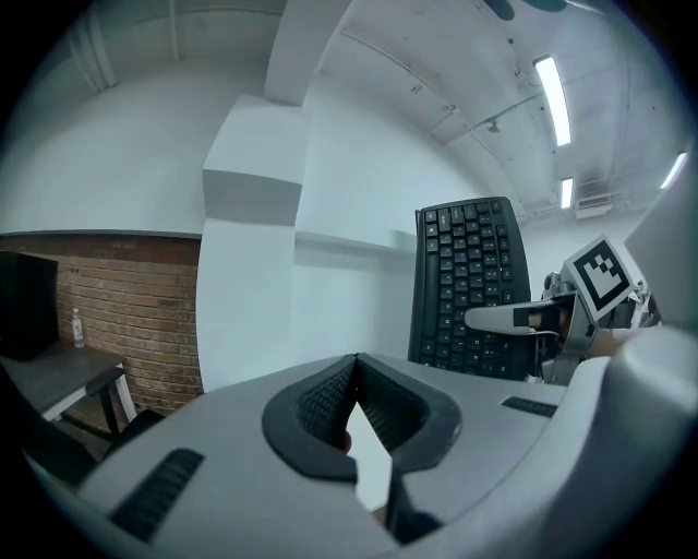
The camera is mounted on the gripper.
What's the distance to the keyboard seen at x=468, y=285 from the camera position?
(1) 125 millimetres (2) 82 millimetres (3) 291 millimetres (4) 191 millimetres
4
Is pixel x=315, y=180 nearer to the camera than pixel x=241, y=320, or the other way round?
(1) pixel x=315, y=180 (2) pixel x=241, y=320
2
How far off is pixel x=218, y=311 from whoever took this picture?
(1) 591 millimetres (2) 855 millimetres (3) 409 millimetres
1
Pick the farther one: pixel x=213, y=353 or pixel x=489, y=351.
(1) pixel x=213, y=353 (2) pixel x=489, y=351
1
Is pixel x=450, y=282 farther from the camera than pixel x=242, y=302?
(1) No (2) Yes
1
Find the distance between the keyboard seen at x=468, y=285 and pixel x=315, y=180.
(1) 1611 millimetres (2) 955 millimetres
2
